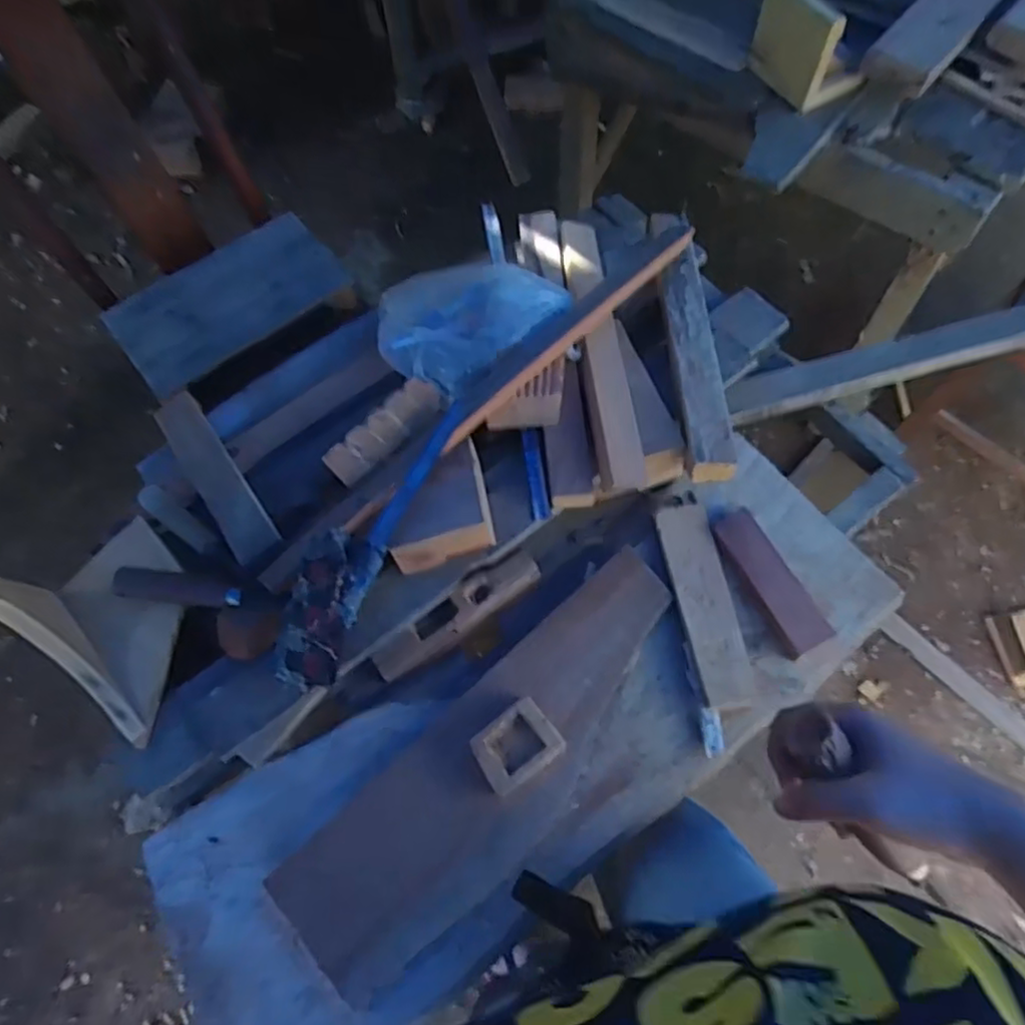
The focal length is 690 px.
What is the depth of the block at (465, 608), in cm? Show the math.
Opposite edges: (380, 676), (530, 556)
Physical size ≈ 22.4 cm
Size in pixels = sqrt((530 - 380)^2 + (676 - 556)^2) = 192 px
Distance from the camera = focal length * physical size / size in pixels = 690 * 22.4 / 192 = 80.5 cm
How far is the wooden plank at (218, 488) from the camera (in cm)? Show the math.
Opposite edges: (168, 399), (262, 554)
Physical size ≈ 21.5 cm
Size in pixels = sqrt((262 - 168)^2 + (554 - 399)^2) = 181 px
Distance from the camera = focal length * physical size / size in pixels = 690 * 21.5 / 181 = 82.0 cm
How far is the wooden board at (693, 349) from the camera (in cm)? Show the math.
Opposite edges: (678, 258), (715, 483)
Physical size ≈ 28.1 cm
Size in pixels = sqrt((715 - 678)^2 + (483 - 258)^2) = 228 px
Distance from the camera = focal length * physical size / size in pixels = 690 * 28.1 / 228 = 85.0 cm
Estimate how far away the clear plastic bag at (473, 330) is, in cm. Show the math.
Opposite edges: (397, 373), (525, 269)
Physical size ≈ 20.8 cm
Size in pixels = sqrt((525 - 397)^2 + (373 - 269)^2) = 165 px
Distance from the camera = focal length * physical size / size in pixels = 690 * 20.8 / 165 = 87.0 cm
